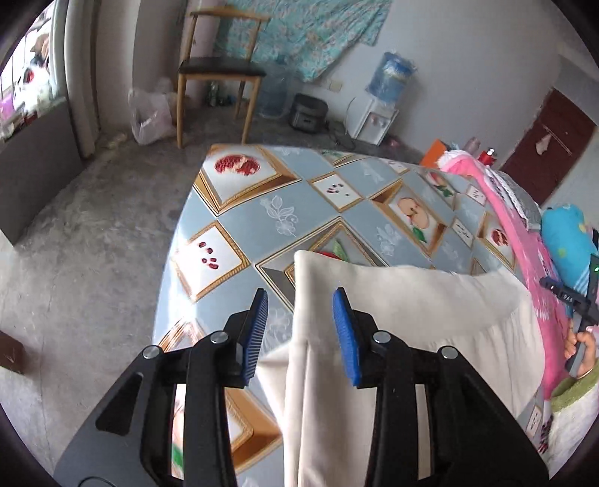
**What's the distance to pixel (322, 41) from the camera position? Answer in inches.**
About 46.0 in.

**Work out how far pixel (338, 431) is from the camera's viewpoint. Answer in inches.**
About 4.8 in.

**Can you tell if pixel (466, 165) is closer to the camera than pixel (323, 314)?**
Nope.

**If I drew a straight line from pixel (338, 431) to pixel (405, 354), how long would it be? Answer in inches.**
About 4.5 in.

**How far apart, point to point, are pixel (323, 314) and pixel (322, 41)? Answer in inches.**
About 68.9 in.

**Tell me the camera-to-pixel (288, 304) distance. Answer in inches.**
About 7.9 in.

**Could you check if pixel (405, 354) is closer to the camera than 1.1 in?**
Nope.

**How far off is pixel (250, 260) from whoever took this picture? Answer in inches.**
About 8.5 in.

